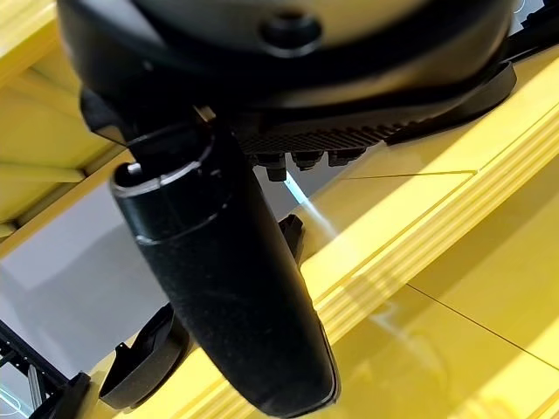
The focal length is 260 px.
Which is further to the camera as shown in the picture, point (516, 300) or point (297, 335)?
point (516, 300)

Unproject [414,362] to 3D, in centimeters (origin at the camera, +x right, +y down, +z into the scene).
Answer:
(26.5, 29.3, 53.5)

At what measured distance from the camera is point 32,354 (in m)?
0.674

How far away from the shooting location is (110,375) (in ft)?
1.325

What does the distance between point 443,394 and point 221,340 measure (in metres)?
0.561

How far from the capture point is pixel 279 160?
0.112m

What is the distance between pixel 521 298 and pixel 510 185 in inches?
13.20

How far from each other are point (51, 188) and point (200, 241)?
713 mm

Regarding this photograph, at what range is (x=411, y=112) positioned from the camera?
0.061m

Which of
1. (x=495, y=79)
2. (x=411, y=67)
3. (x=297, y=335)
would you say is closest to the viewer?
(x=411, y=67)

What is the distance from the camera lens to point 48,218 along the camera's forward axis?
0.604 metres

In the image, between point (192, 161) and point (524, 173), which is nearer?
point (192, 161)

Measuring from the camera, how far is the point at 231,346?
0.232 ft

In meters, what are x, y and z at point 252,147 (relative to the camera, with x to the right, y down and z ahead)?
(-0.008, -0.019, 0.074)

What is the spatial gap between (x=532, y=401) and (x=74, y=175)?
2.950ft

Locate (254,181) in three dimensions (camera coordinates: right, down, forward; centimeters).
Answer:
(-0.7, -0.9, 6.4)

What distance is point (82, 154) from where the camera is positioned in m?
0.525

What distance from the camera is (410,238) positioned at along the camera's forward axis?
291mm

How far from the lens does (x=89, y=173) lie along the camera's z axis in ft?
1.978

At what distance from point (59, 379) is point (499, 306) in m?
1.050

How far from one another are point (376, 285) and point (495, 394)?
330 mm

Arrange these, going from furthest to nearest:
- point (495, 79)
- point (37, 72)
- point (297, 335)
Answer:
point (495, 79), point (37, 72), point (297, 335)

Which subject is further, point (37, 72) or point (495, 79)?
point (495, 79)
